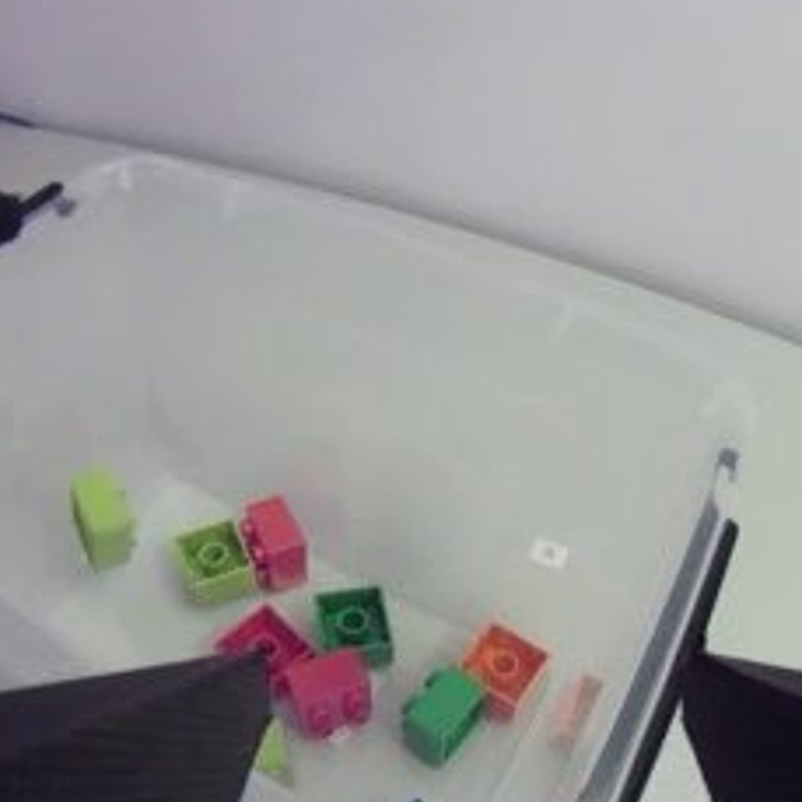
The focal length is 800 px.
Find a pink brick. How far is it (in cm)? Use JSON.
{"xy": [274, 534], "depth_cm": 35.8}
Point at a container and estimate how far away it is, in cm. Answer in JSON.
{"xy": [243, 341], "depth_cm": 32.8}
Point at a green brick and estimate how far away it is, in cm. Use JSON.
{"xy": [351, 611], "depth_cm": 34.7}
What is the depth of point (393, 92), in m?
0.56
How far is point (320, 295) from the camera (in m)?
0.30
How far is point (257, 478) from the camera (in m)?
0.38
